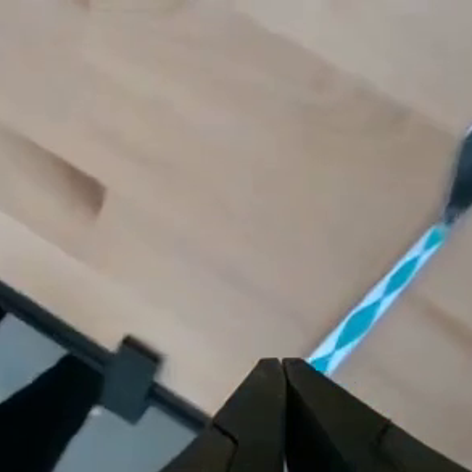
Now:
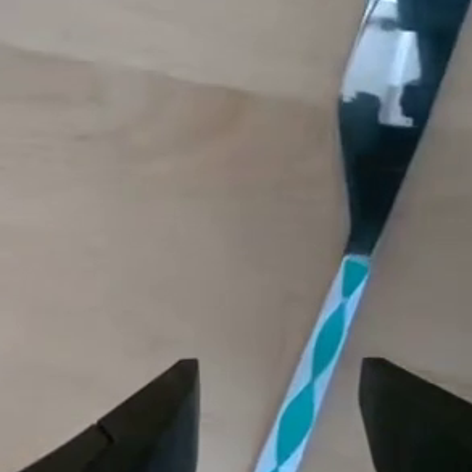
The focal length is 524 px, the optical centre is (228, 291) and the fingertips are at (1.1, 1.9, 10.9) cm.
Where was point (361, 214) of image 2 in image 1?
[452, 202]
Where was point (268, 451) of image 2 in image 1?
[330, 340]
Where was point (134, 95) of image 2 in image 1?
[343, 92]
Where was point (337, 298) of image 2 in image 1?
[418, 250]
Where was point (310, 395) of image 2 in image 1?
[374, 309]
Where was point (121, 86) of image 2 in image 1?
[339, 84]
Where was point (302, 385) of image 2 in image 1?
[371, 301]
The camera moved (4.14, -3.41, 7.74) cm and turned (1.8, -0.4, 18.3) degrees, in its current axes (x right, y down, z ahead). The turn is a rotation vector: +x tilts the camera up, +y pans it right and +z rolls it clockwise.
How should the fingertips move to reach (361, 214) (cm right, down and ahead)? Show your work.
In image 1: (452, 202)
Lens distortion: small
Without the rotation = (452, 202) rotated by (-1.8, 0.4, -18.3) degrees = (418, 152)
Parallax in y = 152 - 214 = -62 px
Pixels from centre = 152 - 291 = -139 px
Depth = (focal length * move down - pixels from centre * move ahead) / parallax = (524 * (-3.41) - (-139) * 7.74) / (-62) = (-1786.84 - (-1075.86)) / (-62) = -710.98 / (-62) = 11.5 cm
Right of the camera = (x - centre x) * depth / focal length = (361 - 228) * 11.5 / 524 = 2.9 cm
Down from the camera = (y - centre y) * depth / focal length = (214 - 291) * 11.5 / 524 = -1.7 cm
From the fingertips = (right, down, depth) - fingertips = (2.9, -1.7, 11.5) - (1.1, 1.9, 10.9) = (1.8, -3.6, 0.6) cm
Is that point where the fingertips would close? no
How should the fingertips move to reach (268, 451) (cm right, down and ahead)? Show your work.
In image 1: (330, 340)
Lens distortion: small
Without the rotation = (330, 340) rotated by (-1.8, 0.4, -18.3) degrees = (347, 321)
Parallax in y = 321 - 451 = -130 px
Pixels from centre = 321 - 291 = 30 px
Depth = (focal length * move down - pixels from centre * move ahead) / parallax = (524 * (-3.41) - 30 * 7.74) / (-130) = (-1786.84 - 232.2) / (-130) = -2019.04 / (-130) = 15.5 cm
Right of the camera = (x - centre x) * depth / focal length = (268 - 228) * 15.5 / 524 = 1.2 cm
Down from the camera = (y - centre y) * depth / focal length = (451 - 291) * 15.5 / 524 = 4.7 cm
From the fingertips = (right, down, depth) - fingertips = (1.2, 4.7, 15.5) - (1.1, 1.9, 10.9) = (0.1, 2.8, 4.6) cm
Is that point where the fingertips would close? no
